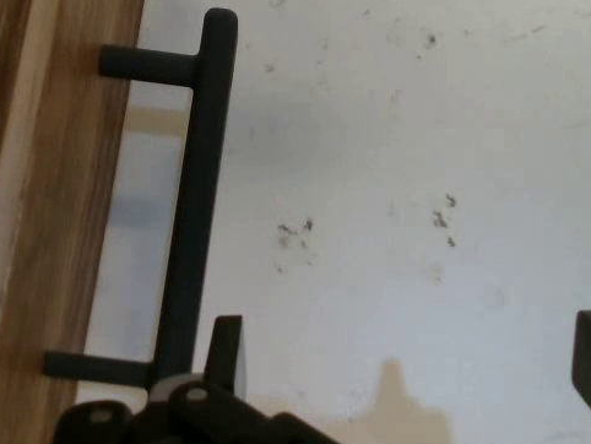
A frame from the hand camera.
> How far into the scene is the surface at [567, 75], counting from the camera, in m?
0.378 metres
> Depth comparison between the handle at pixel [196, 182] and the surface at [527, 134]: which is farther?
The surface at [527, 134]
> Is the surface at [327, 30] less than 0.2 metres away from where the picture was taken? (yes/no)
No
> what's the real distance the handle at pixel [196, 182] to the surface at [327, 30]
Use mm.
137 millimetres
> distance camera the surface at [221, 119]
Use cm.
30.3 centimetres
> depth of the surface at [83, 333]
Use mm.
346 millimetres
